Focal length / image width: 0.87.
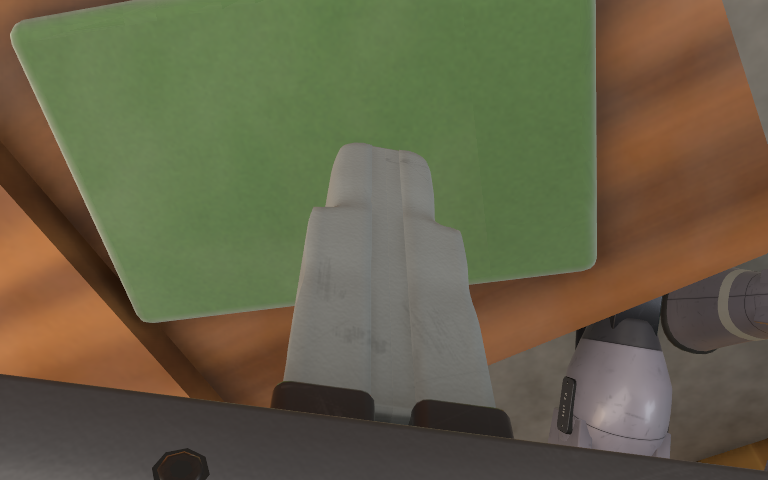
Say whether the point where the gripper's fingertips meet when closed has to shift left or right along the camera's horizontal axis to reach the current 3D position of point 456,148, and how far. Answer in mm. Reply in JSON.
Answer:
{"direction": "right", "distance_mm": 26}

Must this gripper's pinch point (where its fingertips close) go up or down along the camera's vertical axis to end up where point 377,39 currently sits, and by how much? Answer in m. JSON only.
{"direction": "up", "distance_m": 0.052}

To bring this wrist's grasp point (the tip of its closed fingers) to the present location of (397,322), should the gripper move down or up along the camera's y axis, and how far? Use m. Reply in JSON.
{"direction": "down", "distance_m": 0.021}

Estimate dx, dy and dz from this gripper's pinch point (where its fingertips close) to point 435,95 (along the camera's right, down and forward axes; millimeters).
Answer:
(19, -37, 59)

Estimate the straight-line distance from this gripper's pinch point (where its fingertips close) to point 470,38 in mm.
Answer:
77

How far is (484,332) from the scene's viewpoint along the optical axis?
0.911 ft

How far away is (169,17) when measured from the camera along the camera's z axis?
0.661 ft

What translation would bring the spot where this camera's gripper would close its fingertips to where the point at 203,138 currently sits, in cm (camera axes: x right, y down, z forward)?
(-5.7, -2.5, 6.9)

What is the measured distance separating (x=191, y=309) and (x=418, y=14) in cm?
14.0

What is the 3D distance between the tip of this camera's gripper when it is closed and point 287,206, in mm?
87

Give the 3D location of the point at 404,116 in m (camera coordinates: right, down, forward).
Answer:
(0.007, -0.040, 0.216)

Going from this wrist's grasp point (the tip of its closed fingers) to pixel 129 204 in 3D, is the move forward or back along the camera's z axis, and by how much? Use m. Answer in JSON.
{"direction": "forward", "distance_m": 0.083}

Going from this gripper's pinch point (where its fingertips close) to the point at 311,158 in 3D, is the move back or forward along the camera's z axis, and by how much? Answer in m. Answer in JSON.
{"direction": "forward", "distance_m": 0.071}

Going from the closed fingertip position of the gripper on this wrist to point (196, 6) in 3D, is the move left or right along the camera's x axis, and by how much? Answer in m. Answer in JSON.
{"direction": "left", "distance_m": 0.053}

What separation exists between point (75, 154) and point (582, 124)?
0.168m

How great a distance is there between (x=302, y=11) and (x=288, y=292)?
0.342ft

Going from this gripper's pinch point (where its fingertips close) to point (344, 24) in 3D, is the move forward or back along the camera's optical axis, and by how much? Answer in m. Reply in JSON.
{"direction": "forward", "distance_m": 0.048}

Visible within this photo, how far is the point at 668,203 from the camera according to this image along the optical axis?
24.3cm

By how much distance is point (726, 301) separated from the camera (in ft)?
3.421

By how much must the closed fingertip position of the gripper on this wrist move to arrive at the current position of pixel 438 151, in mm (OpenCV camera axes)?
(20, -20, 69)
